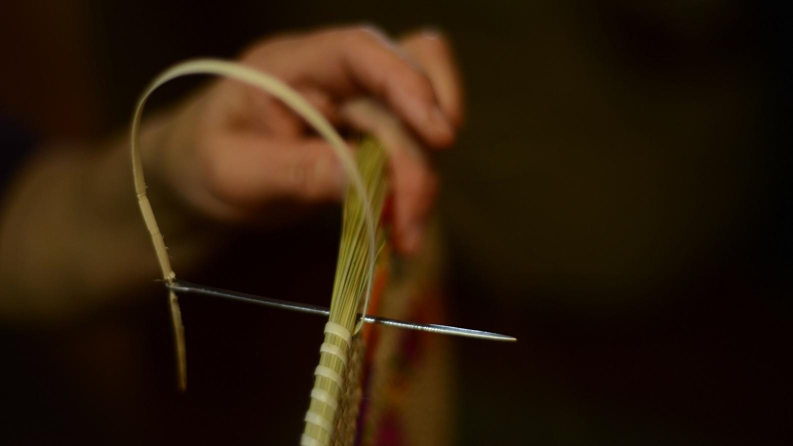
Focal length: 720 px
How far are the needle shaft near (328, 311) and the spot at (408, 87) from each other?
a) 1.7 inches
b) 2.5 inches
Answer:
b
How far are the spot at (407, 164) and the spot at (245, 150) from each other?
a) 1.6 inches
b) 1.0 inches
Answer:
a
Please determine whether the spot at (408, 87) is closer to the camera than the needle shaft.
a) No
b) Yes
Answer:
a
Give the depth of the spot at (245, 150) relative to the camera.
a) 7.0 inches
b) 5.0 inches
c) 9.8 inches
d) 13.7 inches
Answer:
a
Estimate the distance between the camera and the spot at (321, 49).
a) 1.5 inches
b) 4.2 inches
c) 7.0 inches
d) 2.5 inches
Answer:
c
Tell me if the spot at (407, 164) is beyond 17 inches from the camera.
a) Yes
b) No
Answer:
b
